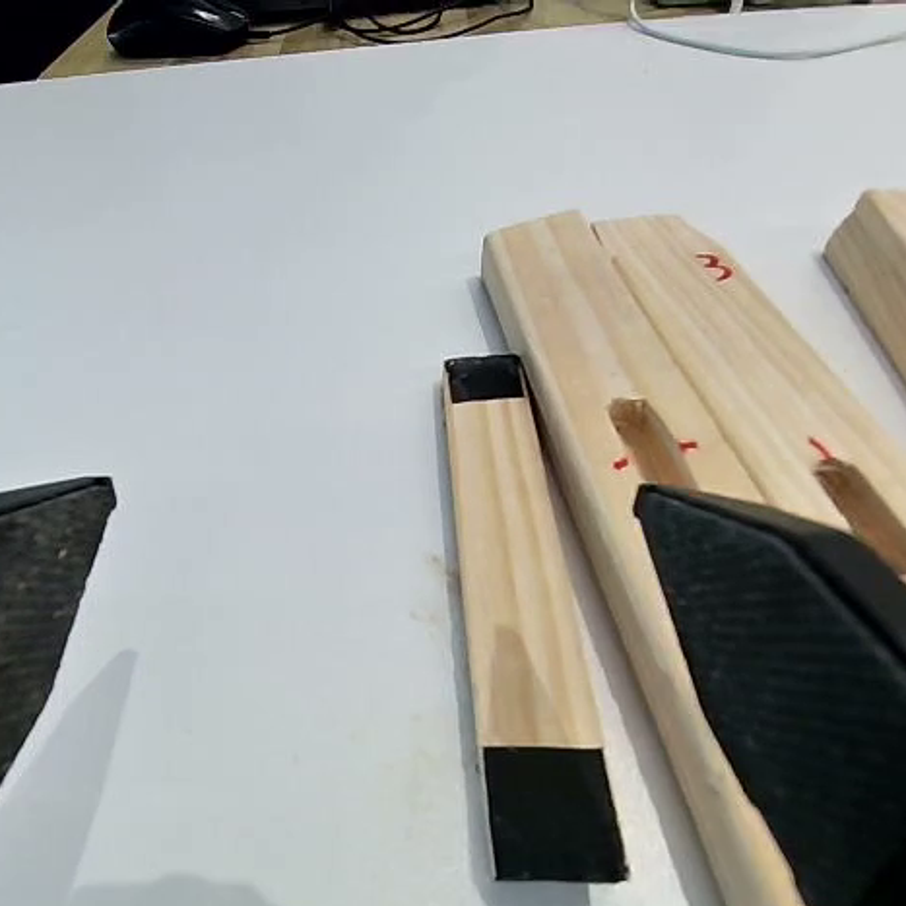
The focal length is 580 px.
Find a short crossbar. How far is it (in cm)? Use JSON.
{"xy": [524, 619], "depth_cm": 13.6}
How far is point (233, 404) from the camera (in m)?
0.202
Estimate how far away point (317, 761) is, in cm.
13.0
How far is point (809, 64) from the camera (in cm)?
31.5
